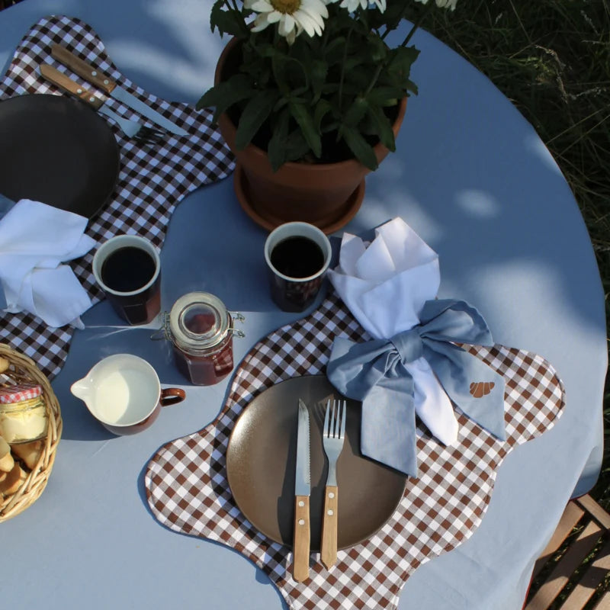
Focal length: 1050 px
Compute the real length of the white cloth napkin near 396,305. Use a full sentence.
The true length of the white cloth napkin near 396,305, not its pixel size, is 0.9 feet.

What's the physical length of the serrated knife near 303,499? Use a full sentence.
The overall length of the serrated knife near 303,499 works out to 0.7 feet.

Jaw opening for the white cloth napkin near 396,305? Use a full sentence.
The breadth of the white cloth napkin near 396,305 is about 0.3 feet.

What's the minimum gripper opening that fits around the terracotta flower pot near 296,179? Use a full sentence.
In reality, the terracotta flower pot near 296,179 is 0.7 feet wide.

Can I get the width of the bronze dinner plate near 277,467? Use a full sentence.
In reality, the bronze dinner plate near 277,467 is 0.7 feet wide.

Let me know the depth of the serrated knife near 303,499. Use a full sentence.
The serrated knife near 303,499 has a depth from the camera of 3.9 feet.

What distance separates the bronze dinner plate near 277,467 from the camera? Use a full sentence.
Measured from the camera, the bronze dinner plate near 277,467 is 4.0 feet away.

